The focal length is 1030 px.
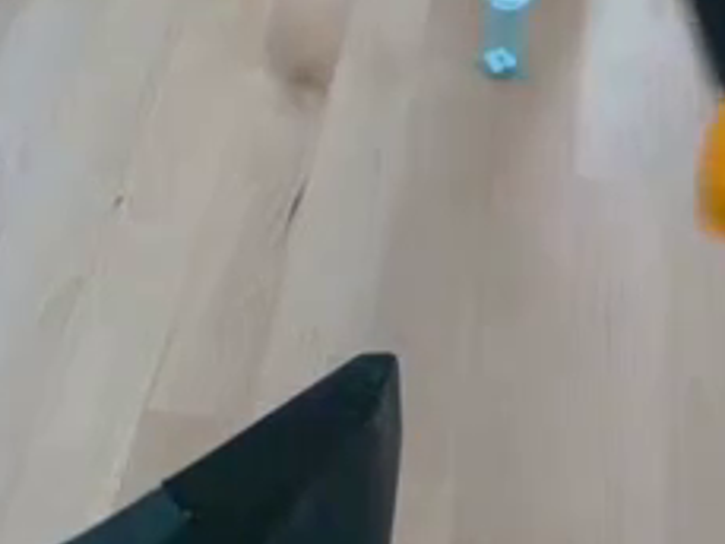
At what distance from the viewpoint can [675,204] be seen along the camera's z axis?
21.09 inches

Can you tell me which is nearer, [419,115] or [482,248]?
[482,248]

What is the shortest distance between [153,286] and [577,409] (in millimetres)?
211

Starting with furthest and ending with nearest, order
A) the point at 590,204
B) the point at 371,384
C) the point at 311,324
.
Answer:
the point at 590,204, the point at 311,324, the point at 371,384

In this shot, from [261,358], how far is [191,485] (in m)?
0.412

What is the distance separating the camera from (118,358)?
0.491 meters

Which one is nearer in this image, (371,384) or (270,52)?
(371,384)

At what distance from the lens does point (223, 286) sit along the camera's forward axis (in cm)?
51.3

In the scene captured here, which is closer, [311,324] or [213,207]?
[311,324]

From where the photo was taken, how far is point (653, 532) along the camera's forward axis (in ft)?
1.411

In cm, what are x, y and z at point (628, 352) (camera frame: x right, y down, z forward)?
(12.9, 3.9, 48.3)

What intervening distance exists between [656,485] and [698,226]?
154 mm

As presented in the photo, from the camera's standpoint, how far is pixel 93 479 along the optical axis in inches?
18.01

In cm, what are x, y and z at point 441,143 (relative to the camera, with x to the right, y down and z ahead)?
(4.5, -7.1, 56.4)

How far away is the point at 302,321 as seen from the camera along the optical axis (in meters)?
0.500

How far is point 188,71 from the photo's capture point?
0.601m

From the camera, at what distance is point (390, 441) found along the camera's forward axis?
9.9 centimetres

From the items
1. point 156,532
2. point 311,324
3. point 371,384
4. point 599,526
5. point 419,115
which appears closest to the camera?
point 156,532

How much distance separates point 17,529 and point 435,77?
1.048ft

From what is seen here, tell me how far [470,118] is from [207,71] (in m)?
0.152

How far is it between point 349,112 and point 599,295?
7.01 inches

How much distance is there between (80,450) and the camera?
46.6 centimetres

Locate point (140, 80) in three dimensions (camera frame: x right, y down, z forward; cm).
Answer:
(-12.1, -10.8, 59.7)
